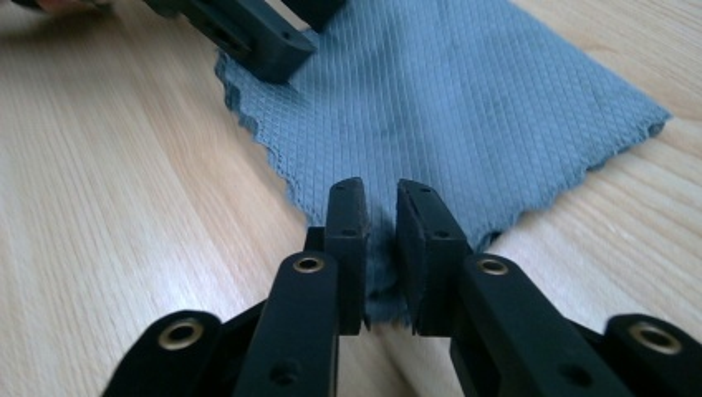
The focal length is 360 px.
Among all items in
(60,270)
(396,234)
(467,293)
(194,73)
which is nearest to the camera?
(467,293)

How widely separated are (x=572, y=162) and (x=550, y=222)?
0.020 metres

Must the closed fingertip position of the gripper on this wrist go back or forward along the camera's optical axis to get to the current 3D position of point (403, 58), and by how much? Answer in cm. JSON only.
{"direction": "forward", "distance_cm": 2.9}

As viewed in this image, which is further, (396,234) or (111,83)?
(111,83)

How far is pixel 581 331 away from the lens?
61mm

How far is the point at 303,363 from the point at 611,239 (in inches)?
4.20

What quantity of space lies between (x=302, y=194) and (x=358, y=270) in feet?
0.146

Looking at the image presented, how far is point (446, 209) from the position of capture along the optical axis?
8.2 centimetres

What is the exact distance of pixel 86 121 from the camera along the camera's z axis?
153mm

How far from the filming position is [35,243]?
12.5cm

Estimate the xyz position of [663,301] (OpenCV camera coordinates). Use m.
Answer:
(0.087, 0.029, 0.100)

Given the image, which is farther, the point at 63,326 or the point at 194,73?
the point at 194,73

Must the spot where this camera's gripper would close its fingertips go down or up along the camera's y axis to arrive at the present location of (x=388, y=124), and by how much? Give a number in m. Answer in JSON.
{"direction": "up", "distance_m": 0.032}

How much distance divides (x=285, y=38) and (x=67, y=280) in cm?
10.8

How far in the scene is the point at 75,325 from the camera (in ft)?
0.359

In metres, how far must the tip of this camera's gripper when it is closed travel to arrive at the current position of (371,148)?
0.024

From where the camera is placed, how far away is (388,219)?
0.332ft

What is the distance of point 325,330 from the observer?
55 mm

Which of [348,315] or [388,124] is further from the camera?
[388,124]

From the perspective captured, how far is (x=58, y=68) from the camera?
0.173 meters

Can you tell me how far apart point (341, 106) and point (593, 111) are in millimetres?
84

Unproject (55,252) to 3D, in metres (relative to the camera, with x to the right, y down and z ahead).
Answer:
(-0.101, 0.019, 0.123)

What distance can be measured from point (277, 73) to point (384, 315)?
0.281ft

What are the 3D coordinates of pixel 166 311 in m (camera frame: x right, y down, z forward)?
(-0.056, 0.035, 0.110)

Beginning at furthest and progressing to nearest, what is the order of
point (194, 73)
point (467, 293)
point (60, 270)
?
point (194, 73) → point (60, 270) → point (467, 293)

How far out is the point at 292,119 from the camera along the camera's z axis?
12.8 cm

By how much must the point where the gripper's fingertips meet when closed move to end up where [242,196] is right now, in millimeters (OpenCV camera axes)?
(-47, -7, 16)
